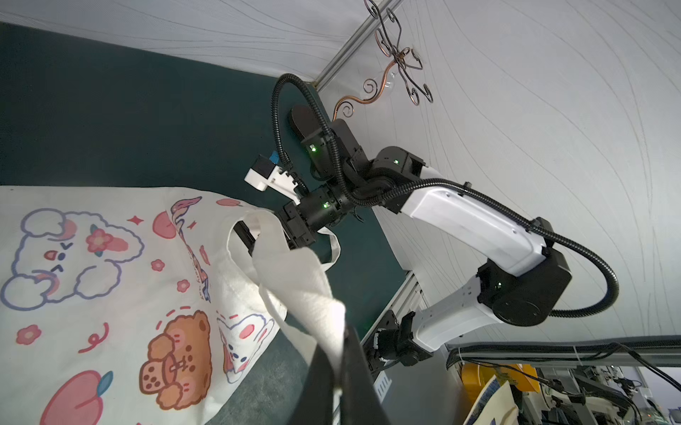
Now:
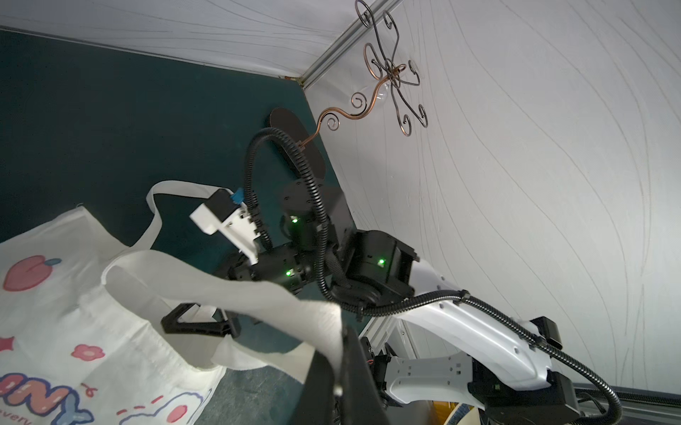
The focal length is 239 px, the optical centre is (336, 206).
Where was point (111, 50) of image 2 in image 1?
[166, 57]
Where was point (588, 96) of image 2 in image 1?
[575, 59]
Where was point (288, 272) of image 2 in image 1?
[325, 205]
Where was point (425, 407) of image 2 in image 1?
[455, 386]
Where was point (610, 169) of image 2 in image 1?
[605, 121]
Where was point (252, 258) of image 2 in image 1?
[295, 200]
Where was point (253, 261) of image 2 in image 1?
[297, 202]
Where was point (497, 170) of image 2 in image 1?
[501, 139]
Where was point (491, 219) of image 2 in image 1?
[500, 186]
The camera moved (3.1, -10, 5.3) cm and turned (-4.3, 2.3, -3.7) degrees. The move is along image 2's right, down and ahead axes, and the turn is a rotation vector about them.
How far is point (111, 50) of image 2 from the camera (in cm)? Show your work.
Same point in image 1: (166, 57)
Lens distortion: small, but non-square pixels can throw off triangulation
Estimated depth ~ 40.3 cm
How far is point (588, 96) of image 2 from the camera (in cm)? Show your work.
Same point in image 1: (575, 59)
Lens distortion: small, but non-square pixels can throw off triangulation
Estimated depth ~ 44.4 cm
